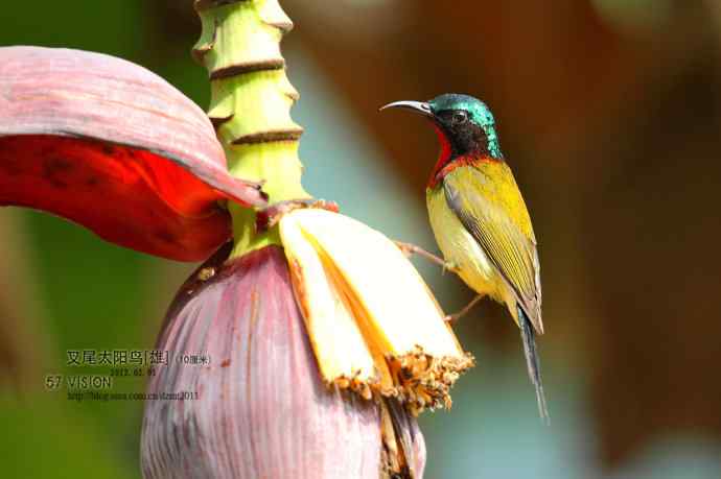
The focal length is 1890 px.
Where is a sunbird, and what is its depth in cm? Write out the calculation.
Pixel: (484, 218)
Endpoints: (440, 96), (547, 418)
Span in the image = √((547 − 440)² + (418 − 96)²) = 339 px
Real span ≈ 9.5 cm
Distance = focal length × real span ÷ span in the image = 1890 × 9.5 ÷ 339 = 53.0 cm
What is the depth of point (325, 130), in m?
0.56
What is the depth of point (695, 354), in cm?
62.5
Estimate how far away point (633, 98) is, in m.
0.63
